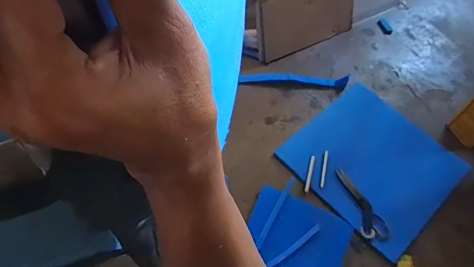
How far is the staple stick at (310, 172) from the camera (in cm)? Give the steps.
Edges: (313, 155), (306, 193)
Actual span parallel to the image plane ≈ 11.1 cm
Span in the image = √((313 - 306)² + (193 - 155)²) = 39 px
Focal length ≈ 370 px
Depth = focal length · actual span / span in the image = 370 · 11.1 / 39 = 105.3 cm
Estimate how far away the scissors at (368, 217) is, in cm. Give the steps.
Edges: (335, 170), (390, 236)
Actual span parallel to the image plane ≈ 23.9 cm
Span in the image = √((390 - 335)² + (236 - 170)²) = 86 px
Depth = focal length · actual span / span in the image = 370 · 23.9 / 86 = 102.8 cm
